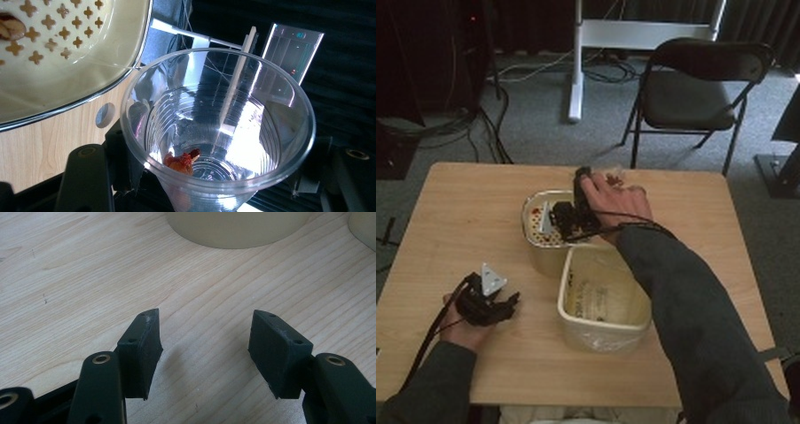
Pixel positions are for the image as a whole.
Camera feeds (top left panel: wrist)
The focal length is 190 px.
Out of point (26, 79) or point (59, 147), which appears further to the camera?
point (59, 147)

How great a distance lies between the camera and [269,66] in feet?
0.335

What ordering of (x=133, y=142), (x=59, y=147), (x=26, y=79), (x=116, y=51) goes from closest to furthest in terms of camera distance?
(x=133, y=142), (x=26, y=79), (x=116, y=51), (x=59, y=147)

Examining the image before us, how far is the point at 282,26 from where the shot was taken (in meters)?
1.476

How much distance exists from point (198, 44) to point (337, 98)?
1476 millimetres

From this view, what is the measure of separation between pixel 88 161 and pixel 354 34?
7.698ft

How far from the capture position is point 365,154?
65mm

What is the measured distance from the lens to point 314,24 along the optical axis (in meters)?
1.772

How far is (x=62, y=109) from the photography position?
4.04 inches

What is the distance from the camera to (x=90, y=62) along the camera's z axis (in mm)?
135

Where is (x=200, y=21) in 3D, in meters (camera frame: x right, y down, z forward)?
(0.136, -0.868, 1.975)

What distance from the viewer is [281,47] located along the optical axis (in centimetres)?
151.9

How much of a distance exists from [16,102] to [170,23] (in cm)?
178.3

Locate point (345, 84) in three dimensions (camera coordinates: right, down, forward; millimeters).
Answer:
(1518, -208, 1839)

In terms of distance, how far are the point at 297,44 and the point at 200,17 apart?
38.04 inches

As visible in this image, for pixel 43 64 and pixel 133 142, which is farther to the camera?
pixel 43 64

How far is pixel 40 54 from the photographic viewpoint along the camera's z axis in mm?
108
